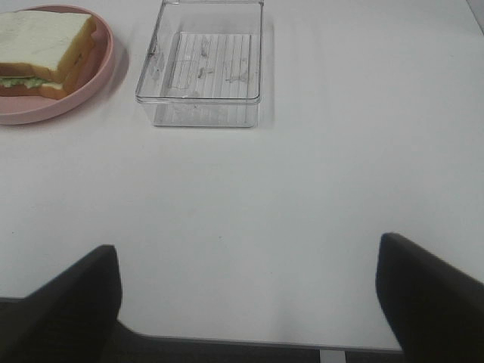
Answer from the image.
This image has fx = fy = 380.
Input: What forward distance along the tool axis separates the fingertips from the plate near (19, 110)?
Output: 13.6 in
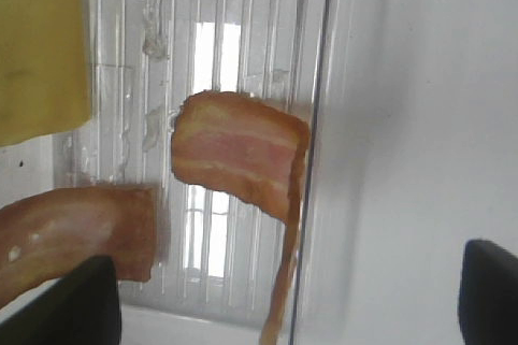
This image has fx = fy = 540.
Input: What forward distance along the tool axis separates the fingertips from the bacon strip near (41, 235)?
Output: 4.1 in
